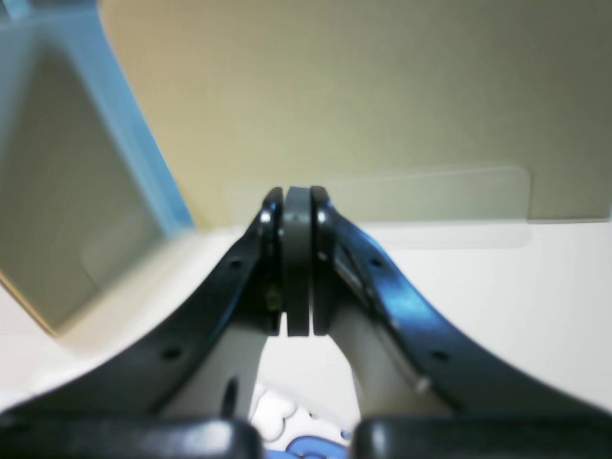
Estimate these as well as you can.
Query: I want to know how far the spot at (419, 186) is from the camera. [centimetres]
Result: 54.4 cm
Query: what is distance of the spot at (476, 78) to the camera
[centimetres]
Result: 43.9 cm
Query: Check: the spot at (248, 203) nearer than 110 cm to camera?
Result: yes
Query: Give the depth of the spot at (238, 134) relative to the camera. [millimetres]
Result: 588 mm
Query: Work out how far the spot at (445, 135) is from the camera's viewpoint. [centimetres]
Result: 49.0 cm
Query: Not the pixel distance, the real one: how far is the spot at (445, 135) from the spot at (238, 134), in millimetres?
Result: 327 mm
